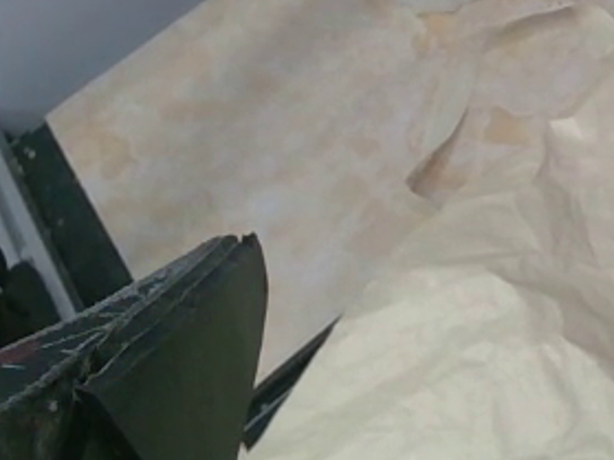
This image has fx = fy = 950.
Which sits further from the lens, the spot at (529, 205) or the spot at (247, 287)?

The spot at (529, 205) is deeper.

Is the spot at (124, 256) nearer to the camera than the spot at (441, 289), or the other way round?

The spot at (441, 289), by the look of it.

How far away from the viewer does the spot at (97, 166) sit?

Looks like 0.756 meters.

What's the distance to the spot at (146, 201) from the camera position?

Close to 0.707 meters.

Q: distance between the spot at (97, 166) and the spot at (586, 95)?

Just about 0.373 meters.

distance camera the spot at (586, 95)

Somewhere near 0.574 meters.

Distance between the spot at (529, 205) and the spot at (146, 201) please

Estimated: 0.299 meters.

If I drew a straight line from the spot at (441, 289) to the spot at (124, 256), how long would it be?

Somewhere around 0.273 meters.

